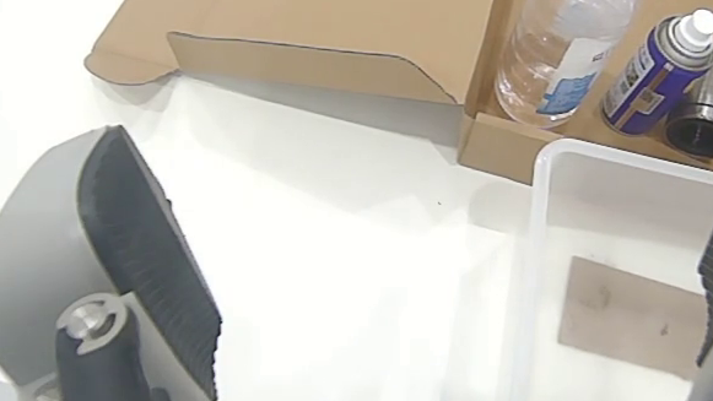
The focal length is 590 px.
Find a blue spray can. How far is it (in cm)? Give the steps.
Pixel: (675, 54)
Edge pixels: (640, 49), (684, 89)
Size in the image = √((684 − 640)² + (89 − 49)²) = 59 px
Real size ≈ 3.9 cm
Distance = focal length × real size / size in the image = 590 × 3.9 / 59 = 39.0 cm
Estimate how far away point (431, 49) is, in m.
0.39
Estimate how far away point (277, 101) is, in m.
0.42
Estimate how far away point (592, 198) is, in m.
0.37
